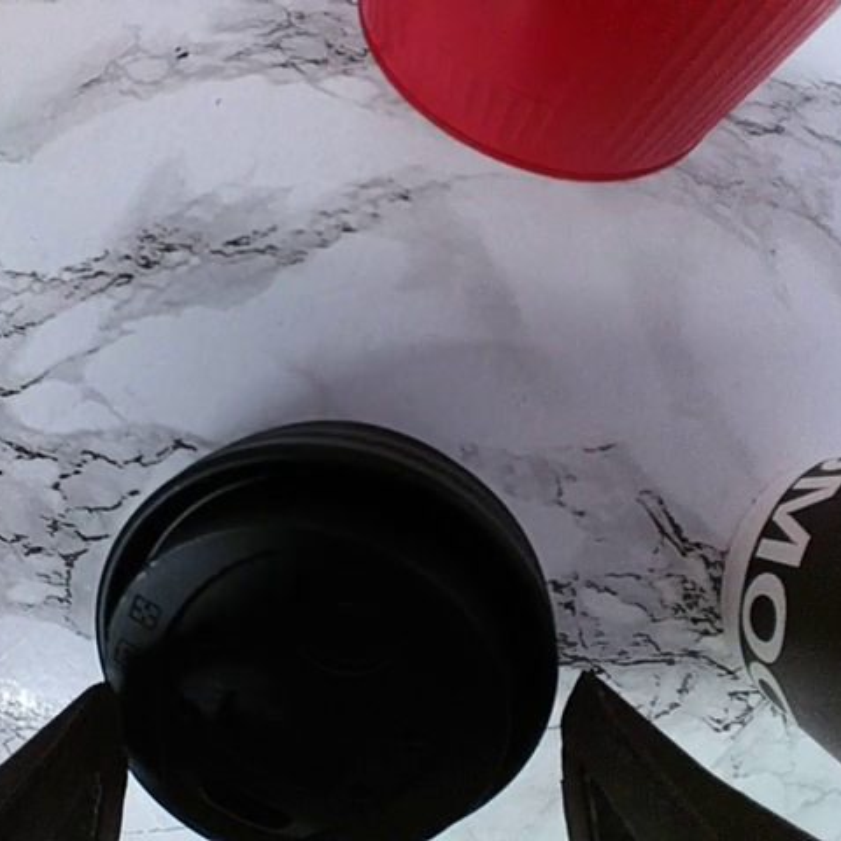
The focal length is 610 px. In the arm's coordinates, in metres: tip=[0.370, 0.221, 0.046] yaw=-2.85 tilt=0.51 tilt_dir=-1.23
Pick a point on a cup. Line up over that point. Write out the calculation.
Cup: at (817, 591)
Where the gripper would land: (344, 721)
Gap right in the image ≈ 0.091 m
Gap up in the image ≈ 0.018 m
Image right, in the arm's axes = (cos(yaw), sin(yaw)) = (cos(-2.85), sin(-2.85)) = (-0.958, -0.287)
Image up, in the arm's axes = (-sin(yaw), cos(yaw)) = (0.287, -0.958)
Move = gap right * image right + gap up * image up = 0.091 * (-0.958, -0.287) + 0.018 * (0.287, -0.958) = (-0.082, -0.043) m
Goal = tip + move = (0.370, 0.221) + (-0.082, -0.043) = (0.288, 0.178) m
Distance to move = sqrt((-0.082)^2 + (-0.043)^2) = 0.093 m
Lined up before the move (within 0.02 m)? 0.093 >= 0.02, so no
